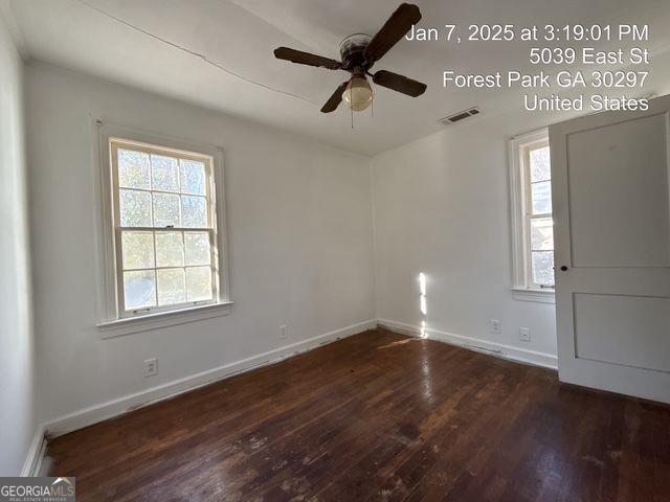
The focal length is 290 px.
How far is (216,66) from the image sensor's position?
206 cm

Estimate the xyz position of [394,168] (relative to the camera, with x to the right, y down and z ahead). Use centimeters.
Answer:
(82, -114, 396)

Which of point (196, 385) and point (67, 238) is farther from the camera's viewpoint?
point (196, 385)

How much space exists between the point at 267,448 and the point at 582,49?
3.47 m

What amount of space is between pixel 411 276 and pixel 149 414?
10.1 ft

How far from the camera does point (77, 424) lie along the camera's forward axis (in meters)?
2.02

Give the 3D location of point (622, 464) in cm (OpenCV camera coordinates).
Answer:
(155, 115, 154)

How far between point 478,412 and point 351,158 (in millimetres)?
3247

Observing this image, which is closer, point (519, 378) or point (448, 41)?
point (448, 41)

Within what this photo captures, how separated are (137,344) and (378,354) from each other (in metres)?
2.30

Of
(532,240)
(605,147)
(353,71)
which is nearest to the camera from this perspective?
(353,71)

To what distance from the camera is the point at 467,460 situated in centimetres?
161

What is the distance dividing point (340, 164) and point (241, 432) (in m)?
3.17

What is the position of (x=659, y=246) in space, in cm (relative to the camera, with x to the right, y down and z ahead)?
(231, -3, 203)

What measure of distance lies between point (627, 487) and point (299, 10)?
302cm

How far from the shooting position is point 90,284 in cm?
209

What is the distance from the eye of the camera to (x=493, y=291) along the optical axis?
308cm

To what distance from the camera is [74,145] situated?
6.69 ft

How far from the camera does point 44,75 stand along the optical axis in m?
1.94

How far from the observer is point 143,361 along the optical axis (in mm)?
2311

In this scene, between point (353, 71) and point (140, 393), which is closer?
point (353, 71)

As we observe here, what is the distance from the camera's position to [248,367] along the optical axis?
2893mm

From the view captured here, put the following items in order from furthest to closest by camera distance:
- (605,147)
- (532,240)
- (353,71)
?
(532,240), (605,147), (353,71)
